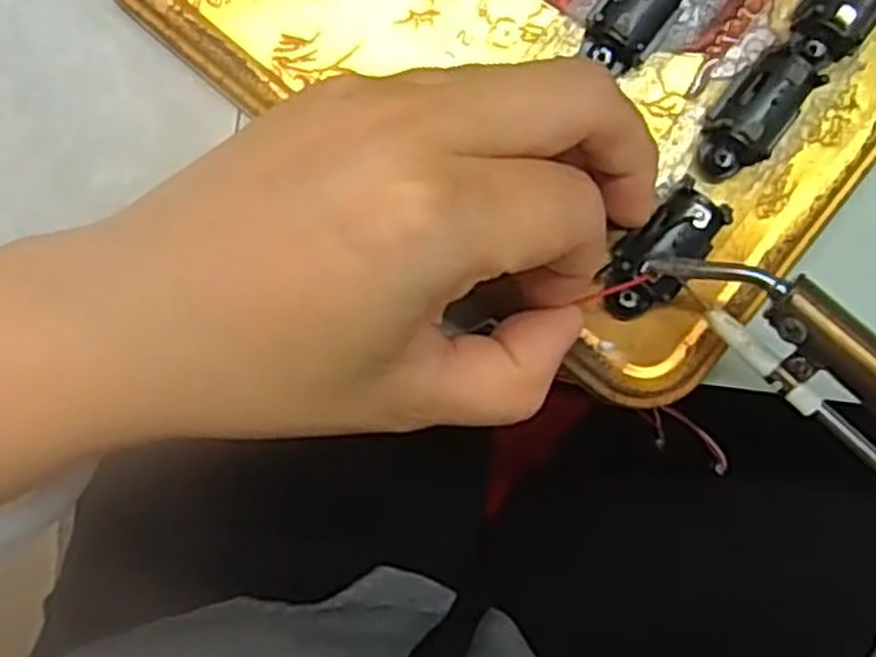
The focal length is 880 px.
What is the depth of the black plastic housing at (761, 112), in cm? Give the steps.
Edges: (806, 56), (705, 178)
Actual size ≈ 3.9 cm
Size in pixels = √((806 − 705)² + (178 − 56)²) = 158 px
Depth = focal length × actual size ÷ size in pixels = 880 × 3.9 ÷ 158 = 21.7 cm
